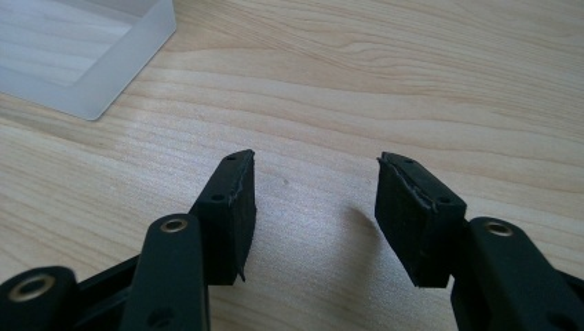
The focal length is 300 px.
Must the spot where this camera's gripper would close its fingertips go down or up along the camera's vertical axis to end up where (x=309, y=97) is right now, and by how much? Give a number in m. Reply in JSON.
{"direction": "up", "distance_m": 0.038}

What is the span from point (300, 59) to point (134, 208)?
104 mm

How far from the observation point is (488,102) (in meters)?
0.153

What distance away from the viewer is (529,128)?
0.480ft

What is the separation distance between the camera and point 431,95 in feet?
0.495

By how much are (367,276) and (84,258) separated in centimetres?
9.2

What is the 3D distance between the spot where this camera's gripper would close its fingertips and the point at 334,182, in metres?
0.010

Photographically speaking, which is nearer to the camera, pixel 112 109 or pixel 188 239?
pixel 188 239

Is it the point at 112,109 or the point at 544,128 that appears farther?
the point at 544,128

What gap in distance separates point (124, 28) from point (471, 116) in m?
0.179

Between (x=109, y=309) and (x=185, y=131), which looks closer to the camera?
(x=109, y=309)

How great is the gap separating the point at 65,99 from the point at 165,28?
59 mm

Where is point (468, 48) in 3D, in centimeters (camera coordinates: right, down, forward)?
(10.4, -6.8, 17.5)

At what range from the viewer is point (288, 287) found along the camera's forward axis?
0.097 m

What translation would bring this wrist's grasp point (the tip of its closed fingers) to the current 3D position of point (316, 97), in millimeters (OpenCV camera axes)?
(3, -39, 29)

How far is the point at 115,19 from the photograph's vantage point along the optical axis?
0.154 metres

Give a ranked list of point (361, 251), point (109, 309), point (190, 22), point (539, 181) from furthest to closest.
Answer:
point (190, 22), point (539, 181), point (361, 251), point (109, 309)

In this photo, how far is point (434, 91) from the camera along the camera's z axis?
6.01 inches

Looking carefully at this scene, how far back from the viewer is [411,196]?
7.5cm

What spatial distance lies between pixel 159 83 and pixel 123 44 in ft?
0.067

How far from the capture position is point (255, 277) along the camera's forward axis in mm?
98

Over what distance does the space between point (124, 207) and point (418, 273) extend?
0.314 feet

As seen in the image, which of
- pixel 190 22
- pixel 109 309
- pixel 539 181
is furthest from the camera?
pixel 190 22

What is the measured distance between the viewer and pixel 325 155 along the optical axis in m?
0.125

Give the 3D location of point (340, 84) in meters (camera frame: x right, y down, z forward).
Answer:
(0.024, -0.040, 0.148)

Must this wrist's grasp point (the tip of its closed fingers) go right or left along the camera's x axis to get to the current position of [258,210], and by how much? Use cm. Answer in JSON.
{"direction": "left", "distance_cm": 2.1}

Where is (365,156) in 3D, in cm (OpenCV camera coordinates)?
(3.1, -0.4, 12.7)
